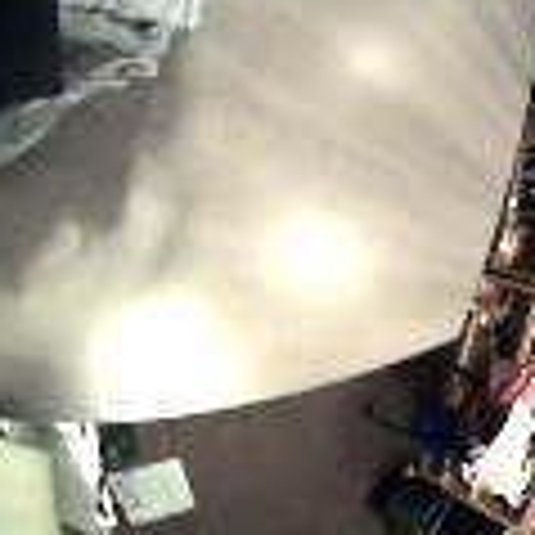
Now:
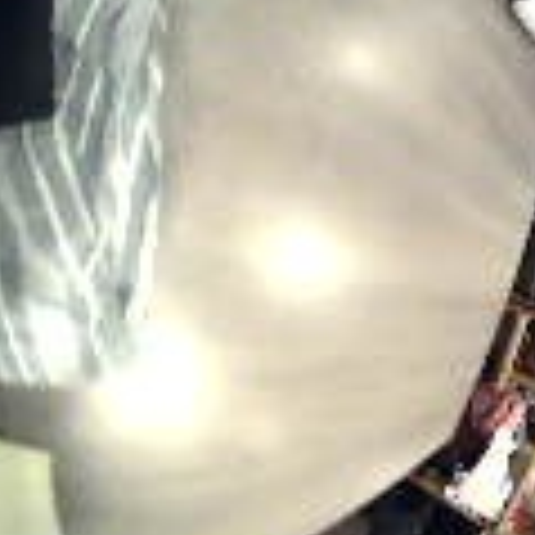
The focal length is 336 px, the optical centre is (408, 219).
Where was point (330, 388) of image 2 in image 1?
[321, 169]
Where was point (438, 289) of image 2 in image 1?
[430, 125]
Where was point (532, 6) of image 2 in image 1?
out of view
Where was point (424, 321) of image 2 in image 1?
[418, 152]
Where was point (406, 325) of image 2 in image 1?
[399, 144]
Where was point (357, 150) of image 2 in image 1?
out of view
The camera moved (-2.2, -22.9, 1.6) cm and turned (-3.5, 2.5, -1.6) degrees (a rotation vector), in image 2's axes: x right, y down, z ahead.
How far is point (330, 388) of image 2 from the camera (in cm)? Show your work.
Same point in image 1: (321, 169)
Lens distortion: too large to triangulate
Depth by eye ~ 29.1 cm
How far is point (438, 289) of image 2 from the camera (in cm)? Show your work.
Same point in image 1: (430, 125)
Lens distortion: small
Corrected for the turn = (430, 125) rotated by (3.5, -2.5, 1.6) degrees = (419, 103)
Parallax in y = 103 - 289 = -186 px
Pixels from centre = 103 - 219 = -116 px
Depth = (focal length * move down - pixels from centre * move ahead) / parallax = (336 * (-22.9) - (-116) * 1.6) / (-186) = (-7694.4 - (-185.6)) / (-186) = -7508.8 / (-186) = 40.4 cm
